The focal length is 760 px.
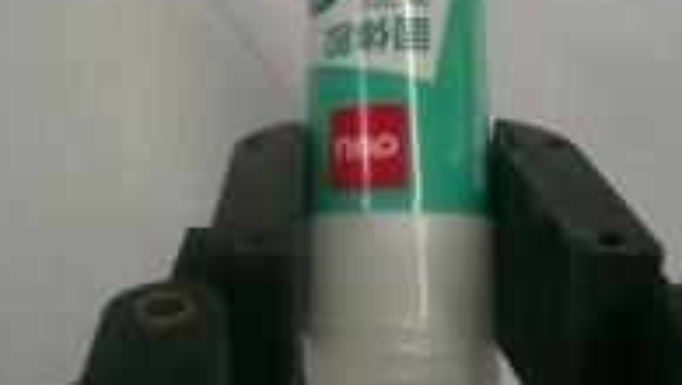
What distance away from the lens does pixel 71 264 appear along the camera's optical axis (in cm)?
17.8

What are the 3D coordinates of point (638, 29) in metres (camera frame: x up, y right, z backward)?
(0.042, 0.077, -0.194)

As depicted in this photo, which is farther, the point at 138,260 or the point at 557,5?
the point at 557,5

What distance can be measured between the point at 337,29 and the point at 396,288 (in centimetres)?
3.0

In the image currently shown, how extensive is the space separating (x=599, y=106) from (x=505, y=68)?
0.025 m

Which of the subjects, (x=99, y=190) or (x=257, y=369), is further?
(x=99, y=190)

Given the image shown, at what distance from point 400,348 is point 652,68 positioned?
138 mm

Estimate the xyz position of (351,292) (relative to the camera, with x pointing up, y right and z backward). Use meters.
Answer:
(-0.011, 0.001, -0.084)

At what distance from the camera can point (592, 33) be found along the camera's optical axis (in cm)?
19.4

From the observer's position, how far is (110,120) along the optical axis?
0.192 m

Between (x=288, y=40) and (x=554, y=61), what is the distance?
0.225ft

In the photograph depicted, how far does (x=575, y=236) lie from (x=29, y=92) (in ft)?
0.540

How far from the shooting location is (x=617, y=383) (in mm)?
74

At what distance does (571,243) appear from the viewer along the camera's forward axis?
72 millimetres

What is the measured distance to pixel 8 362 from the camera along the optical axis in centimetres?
17.0

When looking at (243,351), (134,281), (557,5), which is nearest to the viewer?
(243,351)

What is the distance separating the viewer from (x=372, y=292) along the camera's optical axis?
83 millimetres

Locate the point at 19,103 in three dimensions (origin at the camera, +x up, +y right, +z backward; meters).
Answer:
(0.023, -0.084, -0.196)

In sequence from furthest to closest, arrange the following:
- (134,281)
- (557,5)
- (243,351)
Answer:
1. (557,5)
2. (134,281)
3. (243,351)

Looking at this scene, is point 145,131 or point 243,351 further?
point 145,131

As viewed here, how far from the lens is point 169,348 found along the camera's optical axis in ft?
0.210

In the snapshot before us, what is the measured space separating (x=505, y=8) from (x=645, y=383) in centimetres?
14.4

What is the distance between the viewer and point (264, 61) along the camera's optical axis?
19.7 centimetres
